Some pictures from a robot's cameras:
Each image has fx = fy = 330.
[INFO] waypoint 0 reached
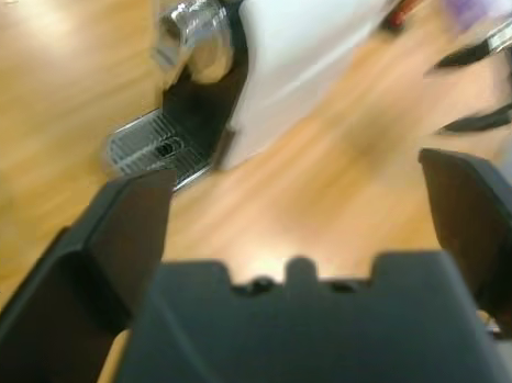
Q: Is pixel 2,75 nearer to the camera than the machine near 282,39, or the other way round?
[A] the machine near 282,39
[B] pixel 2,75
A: A
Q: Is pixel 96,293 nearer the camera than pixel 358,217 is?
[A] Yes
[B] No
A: A
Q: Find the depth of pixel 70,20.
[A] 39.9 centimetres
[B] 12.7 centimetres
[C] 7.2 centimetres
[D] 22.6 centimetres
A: A
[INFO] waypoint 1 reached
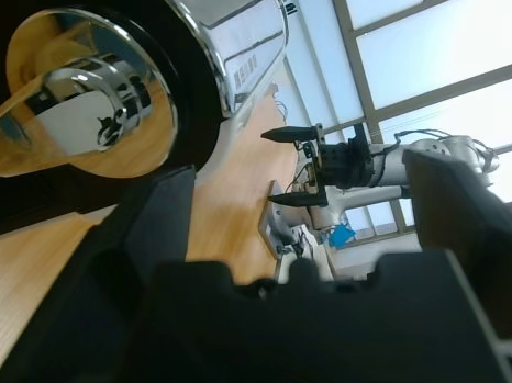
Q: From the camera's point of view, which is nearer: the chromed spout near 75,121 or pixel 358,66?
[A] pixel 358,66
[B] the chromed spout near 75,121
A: B
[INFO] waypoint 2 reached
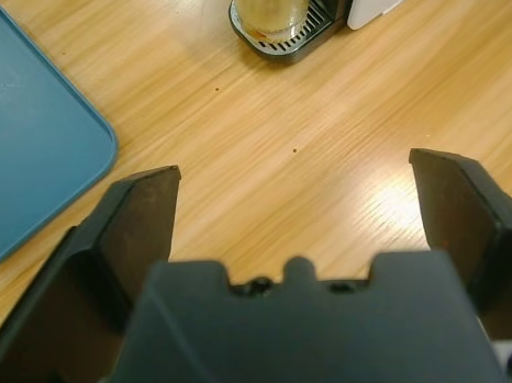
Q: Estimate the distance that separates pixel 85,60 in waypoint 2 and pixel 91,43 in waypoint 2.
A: 2.0 centimetres.
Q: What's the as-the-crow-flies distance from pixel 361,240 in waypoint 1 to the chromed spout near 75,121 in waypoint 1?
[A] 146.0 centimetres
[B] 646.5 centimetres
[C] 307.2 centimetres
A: C
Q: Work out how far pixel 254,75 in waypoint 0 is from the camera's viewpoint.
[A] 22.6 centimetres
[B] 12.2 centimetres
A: A
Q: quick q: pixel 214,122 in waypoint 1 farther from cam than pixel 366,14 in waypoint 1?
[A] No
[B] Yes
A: A
